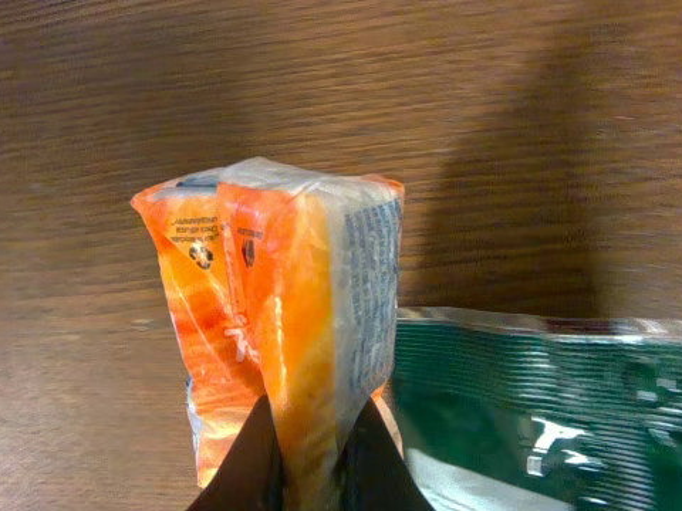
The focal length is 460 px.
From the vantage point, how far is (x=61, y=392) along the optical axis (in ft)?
0.54

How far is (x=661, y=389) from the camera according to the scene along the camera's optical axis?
144 millimetres

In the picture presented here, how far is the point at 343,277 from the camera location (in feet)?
0.24

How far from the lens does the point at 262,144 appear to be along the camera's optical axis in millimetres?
147

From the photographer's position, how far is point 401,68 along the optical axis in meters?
0.14

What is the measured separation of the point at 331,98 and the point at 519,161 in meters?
0.06

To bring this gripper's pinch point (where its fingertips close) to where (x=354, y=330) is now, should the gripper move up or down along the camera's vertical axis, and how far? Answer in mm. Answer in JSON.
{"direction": "up", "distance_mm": 22}

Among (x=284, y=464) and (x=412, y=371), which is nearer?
(x=284, y=464)

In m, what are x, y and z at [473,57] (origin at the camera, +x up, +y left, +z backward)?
(0.059, -0.039, -0.140)

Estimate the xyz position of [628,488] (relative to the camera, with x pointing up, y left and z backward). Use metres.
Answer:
(-0.072, -0.088, -0.147)

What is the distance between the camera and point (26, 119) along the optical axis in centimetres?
15.2

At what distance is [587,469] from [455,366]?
0.05 metres

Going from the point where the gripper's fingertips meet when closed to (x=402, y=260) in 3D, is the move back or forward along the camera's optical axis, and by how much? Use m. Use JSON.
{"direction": "forward", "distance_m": 0.054}

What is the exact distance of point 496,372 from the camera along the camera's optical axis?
14.6 cm

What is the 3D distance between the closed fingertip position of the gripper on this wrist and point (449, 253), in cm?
7.5

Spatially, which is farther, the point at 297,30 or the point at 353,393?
the point at 297,30

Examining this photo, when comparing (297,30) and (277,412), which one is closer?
(277,412)

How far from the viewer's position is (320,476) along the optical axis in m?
0.07

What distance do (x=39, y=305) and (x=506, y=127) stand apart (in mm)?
170

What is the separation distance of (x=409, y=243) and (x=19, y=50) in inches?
5.82

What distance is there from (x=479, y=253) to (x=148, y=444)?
0.440 feet

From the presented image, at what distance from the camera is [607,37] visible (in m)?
0.14

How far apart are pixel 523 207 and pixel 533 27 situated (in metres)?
0.05

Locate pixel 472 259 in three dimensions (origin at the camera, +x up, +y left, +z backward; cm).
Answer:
(-0.1, -4.1, -14.7)

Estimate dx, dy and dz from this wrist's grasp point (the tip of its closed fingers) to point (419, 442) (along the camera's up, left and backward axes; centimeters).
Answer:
(-2.5, -3.2, -5.5)
